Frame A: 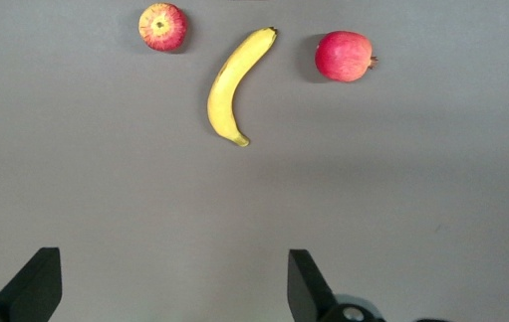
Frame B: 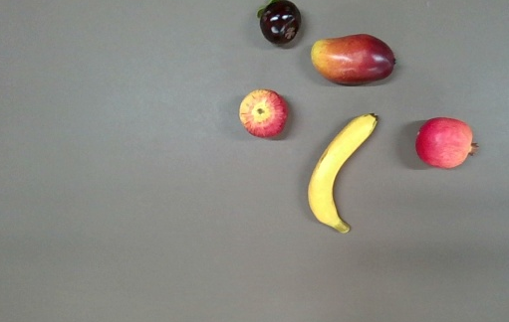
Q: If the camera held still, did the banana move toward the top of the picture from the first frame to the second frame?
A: No.
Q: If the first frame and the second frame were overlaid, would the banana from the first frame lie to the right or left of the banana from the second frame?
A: Left.
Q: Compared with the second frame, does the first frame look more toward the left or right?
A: Right.
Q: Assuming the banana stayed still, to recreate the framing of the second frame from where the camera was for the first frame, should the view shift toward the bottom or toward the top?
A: Toward the top.
